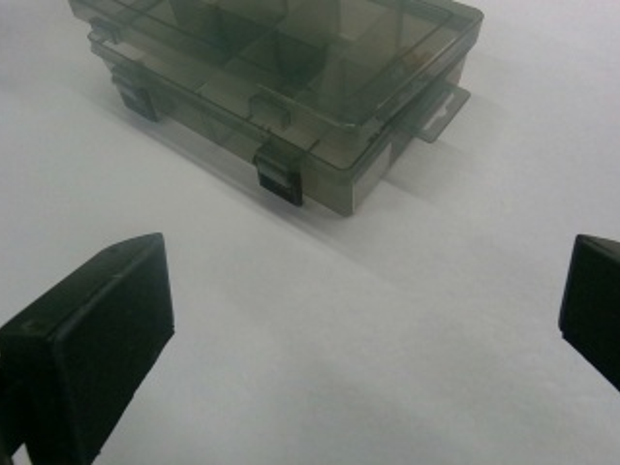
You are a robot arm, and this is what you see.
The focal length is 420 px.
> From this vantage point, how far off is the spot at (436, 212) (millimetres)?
Maybe 225 millimetres.
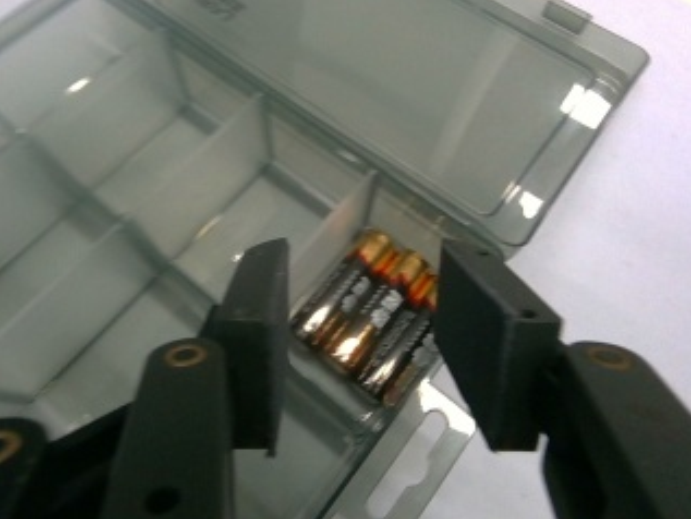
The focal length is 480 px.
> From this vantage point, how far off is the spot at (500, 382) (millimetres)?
Maybe 75 millimetres.
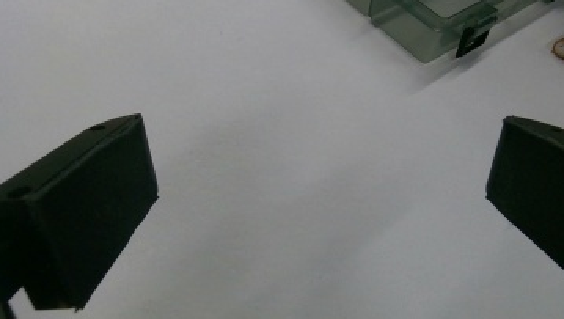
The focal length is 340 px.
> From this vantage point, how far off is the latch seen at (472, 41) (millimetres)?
Maybe 233 millimetres.
